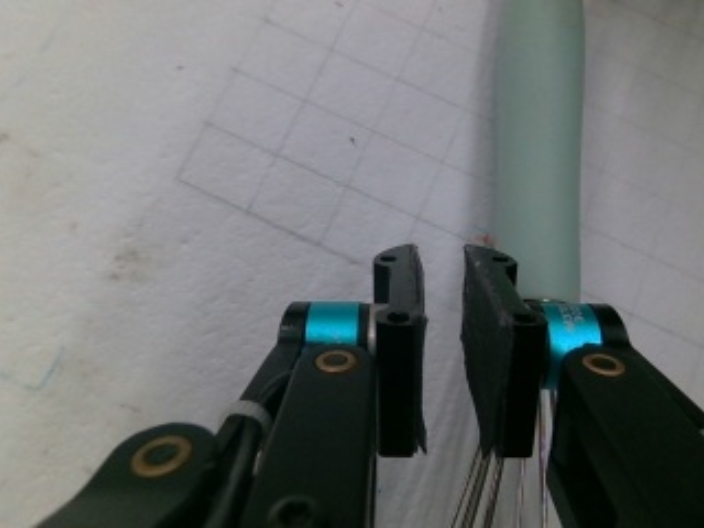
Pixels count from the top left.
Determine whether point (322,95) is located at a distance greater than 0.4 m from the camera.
no

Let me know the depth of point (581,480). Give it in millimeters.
64 mm

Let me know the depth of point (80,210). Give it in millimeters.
149 mm

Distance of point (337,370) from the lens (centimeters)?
7.0 cm

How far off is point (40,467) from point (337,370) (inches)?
4.5 in

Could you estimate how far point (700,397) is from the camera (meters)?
0.135 m

